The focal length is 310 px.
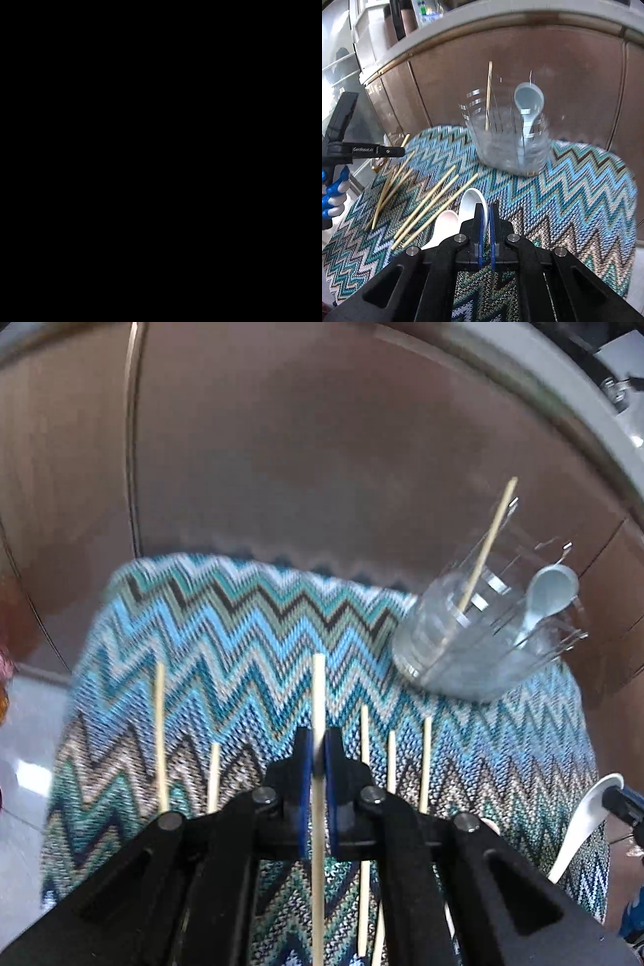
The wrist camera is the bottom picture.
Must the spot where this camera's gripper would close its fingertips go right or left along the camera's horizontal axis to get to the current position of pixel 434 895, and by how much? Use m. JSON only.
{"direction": "right", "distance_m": 0.023}

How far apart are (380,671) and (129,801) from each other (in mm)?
227

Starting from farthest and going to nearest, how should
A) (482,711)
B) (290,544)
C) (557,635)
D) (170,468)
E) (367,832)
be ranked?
(290,544)
(482,711)
(170,468)
(557,635)
(367,832)

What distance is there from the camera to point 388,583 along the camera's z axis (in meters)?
0.35

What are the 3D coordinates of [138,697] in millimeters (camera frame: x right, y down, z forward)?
(-131, 38, 188)

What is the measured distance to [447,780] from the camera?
0.714 ft

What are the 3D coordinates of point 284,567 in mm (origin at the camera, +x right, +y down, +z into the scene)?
(-43, -86, 335)

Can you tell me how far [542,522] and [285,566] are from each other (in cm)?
30.5

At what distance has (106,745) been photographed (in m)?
0.16

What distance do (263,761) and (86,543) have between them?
0.33 meters

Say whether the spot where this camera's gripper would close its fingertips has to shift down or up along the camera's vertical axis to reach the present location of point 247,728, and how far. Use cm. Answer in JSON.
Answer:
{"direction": "down", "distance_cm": 2.0}

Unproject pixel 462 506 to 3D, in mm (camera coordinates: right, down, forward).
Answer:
(141, -140, 261)

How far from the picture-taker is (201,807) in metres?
0.16

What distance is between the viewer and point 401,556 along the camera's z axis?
0.32 meters

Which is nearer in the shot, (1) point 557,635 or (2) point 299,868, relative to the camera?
(2) point 299,868

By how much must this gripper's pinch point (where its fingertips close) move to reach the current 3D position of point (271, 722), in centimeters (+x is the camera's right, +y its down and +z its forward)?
(-3.5, 1.7, 8.4)

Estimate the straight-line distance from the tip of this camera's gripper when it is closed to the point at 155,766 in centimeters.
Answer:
12.2

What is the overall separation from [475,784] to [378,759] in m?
0.10

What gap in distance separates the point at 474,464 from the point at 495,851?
294 millimetres

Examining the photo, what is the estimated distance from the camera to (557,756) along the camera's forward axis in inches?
10.24

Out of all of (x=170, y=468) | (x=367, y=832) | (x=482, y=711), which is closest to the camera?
(x=367, y=832)

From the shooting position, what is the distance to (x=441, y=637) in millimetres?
218

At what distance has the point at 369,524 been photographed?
0.29 m

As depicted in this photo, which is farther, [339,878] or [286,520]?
[286,520]

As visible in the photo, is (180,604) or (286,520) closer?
(180,604)

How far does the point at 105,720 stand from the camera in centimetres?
16.4

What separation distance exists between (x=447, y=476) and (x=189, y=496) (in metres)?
0.25
